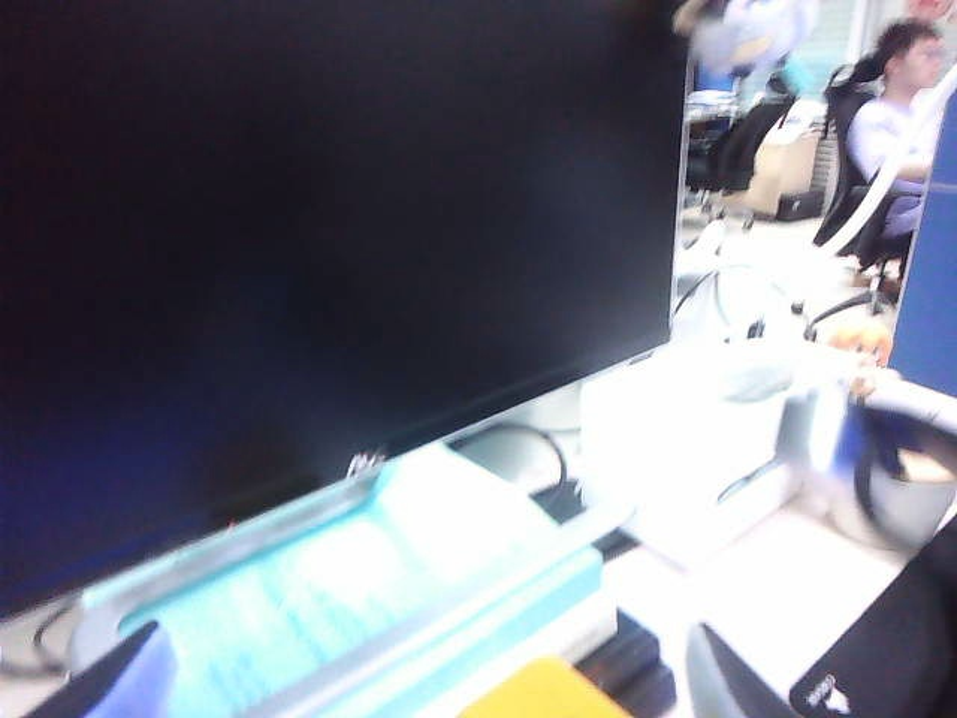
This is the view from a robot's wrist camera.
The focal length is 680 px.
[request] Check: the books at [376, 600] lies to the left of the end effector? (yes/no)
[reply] Yes.
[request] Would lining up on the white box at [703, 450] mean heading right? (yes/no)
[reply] Yes.
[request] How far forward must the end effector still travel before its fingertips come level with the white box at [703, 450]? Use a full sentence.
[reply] The fingertips would come level with the white box at [703, 450] after a forward move of 33.5cm.
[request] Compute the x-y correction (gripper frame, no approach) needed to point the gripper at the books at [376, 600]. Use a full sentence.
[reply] To line the gripper up with the books at [376, 600] in its own frame, it should move 5.7cm to the left and 22.4cm down.
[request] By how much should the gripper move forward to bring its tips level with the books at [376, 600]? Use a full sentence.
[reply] To be level with the books at [376, 600], the gripper must still advance 20.4cm.
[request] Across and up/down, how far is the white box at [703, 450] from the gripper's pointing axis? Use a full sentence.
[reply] The in-plane displacement from the gripper axis to the white box at [703, 450] amounts to 15.9cm to the right and 21.5cm down.
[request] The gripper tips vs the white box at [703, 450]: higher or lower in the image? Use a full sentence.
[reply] The gripper tips are lower in the image.
